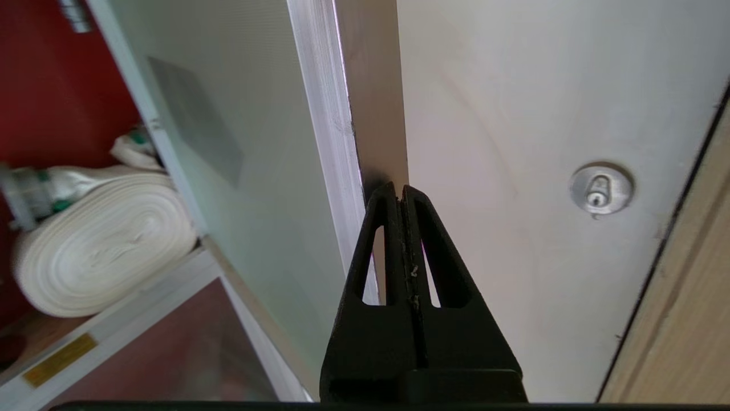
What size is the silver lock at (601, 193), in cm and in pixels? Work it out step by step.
True span ≈ 4.8 cm
Endpoints: (601, 162), (601, 214)
Span in pixels = 214 - 162 = 52 px
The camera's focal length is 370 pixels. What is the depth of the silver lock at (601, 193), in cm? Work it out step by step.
Distance from the camera = focal length · true span / span in pixels = 370 · 4.8 / 52 = 34.2 cm
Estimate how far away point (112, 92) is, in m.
0.668
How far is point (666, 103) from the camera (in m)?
0.268
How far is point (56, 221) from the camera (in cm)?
56.1
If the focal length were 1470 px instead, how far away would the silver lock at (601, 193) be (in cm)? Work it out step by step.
Distance from the camera = focal length · true span / span in pixels = 1470 · 4.8 / 52 = 135.7 cm
